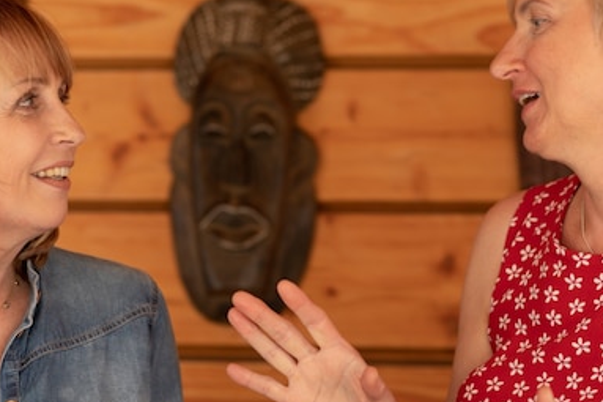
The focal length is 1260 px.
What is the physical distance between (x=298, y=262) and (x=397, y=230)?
0.20 metres

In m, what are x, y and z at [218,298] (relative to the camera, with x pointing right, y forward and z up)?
(-0.15, 2.32, -0.18)

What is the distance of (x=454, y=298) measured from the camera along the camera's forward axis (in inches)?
92.4

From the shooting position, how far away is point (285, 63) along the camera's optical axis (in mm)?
2322

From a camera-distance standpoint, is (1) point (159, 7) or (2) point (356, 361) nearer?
(2) point (356, 361)

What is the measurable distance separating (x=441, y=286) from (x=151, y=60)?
0.70 metres

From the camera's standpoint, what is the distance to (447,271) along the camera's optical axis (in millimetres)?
2345

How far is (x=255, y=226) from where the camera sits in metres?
2.28

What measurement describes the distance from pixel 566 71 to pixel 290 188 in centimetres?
88

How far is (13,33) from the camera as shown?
1554 millimetres

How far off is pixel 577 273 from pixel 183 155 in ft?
3.25

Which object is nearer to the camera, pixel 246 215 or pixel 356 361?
pixel 356 361

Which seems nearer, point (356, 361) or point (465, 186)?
point (356, 361)

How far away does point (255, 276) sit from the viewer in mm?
2285

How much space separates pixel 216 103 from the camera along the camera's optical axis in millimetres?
2285

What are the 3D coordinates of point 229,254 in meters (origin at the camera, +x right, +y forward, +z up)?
(-0.13, 2.29, -0.10)

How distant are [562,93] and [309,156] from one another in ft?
2.88

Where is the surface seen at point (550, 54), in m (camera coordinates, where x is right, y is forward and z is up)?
(0.30, 1.53, 0.18)

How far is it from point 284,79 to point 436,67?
29cm

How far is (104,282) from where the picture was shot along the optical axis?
168cm

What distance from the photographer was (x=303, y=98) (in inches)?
91.9
